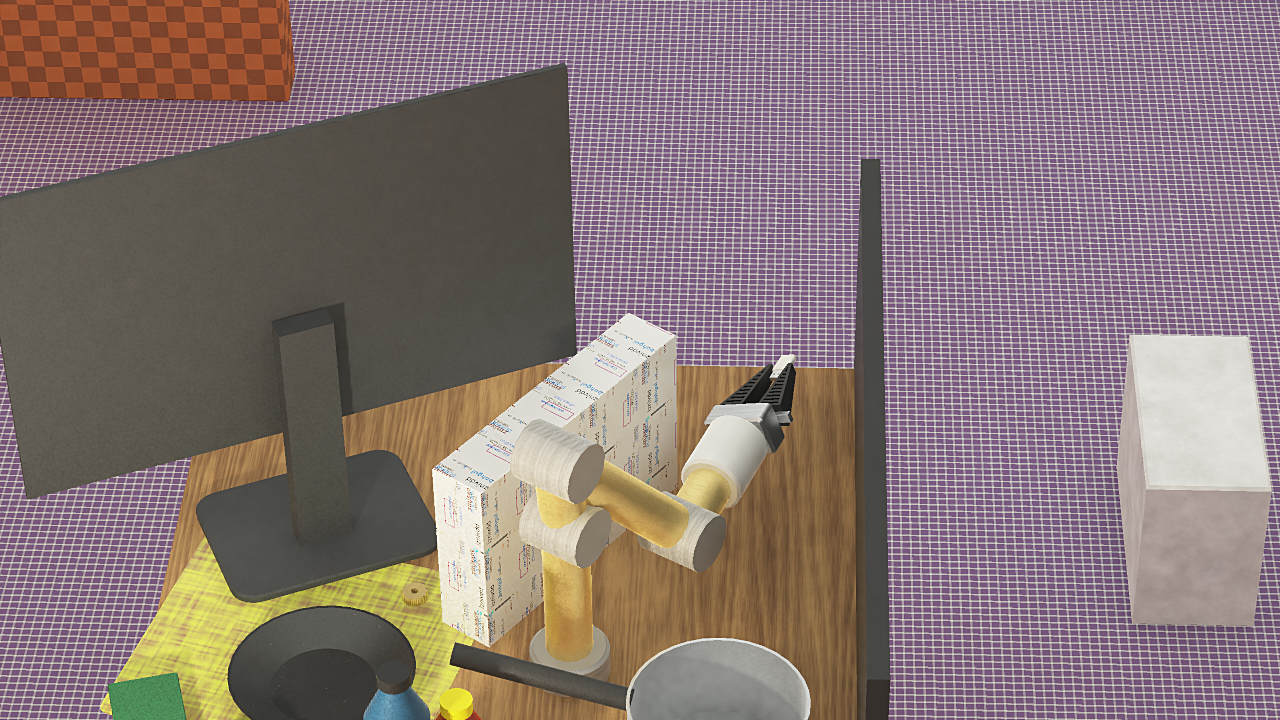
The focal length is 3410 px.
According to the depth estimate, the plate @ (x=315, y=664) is 11 ft from the camera.
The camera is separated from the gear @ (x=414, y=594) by 11 ft.
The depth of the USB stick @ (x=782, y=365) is 11 ft.
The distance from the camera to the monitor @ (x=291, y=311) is 11 ft.
